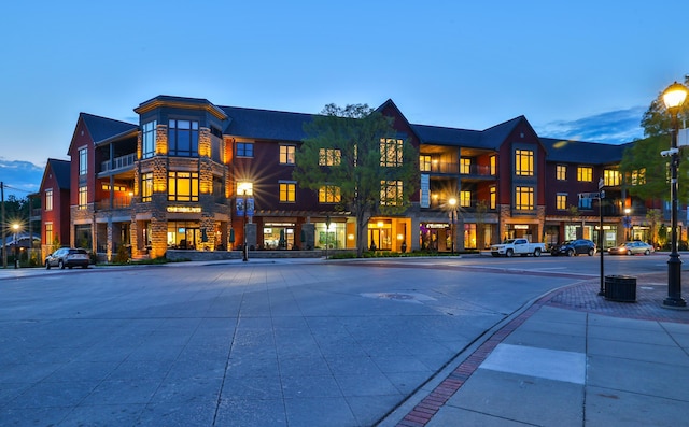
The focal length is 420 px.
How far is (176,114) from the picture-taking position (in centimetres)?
3575

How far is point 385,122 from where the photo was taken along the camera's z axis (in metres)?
34.1

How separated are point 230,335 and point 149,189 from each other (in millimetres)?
32103

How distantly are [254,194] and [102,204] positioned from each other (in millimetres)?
15960

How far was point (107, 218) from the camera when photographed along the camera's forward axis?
4047 cm

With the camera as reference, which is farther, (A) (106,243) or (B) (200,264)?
(A) (106,243)

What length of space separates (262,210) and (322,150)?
8.36m

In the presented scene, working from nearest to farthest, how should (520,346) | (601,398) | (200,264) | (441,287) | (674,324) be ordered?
(601,398) < (520,346) < (674,324) < (441,287) < (200,264)

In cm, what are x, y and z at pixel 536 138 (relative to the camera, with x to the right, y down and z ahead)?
(2195, -861, 4850)

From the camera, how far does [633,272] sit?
2186 cm

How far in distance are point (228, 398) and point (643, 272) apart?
2377cm

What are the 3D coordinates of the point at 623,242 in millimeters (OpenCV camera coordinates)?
(34912, 3632, 53062)

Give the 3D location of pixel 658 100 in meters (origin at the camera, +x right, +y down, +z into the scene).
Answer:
(17.11, -6.16, 23.16)

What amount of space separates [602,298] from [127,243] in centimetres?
4070

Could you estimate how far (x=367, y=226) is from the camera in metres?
42.8

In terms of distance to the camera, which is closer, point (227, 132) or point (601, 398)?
point (601, 398)

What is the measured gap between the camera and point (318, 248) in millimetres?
41250

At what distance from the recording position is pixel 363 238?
1654 inches

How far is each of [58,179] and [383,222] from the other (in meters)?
37.8

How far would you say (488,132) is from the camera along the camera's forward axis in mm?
51438

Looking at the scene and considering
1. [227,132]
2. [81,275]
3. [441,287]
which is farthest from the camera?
[227,132]

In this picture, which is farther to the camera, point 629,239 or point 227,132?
point 629,239

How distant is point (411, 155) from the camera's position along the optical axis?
3431cm
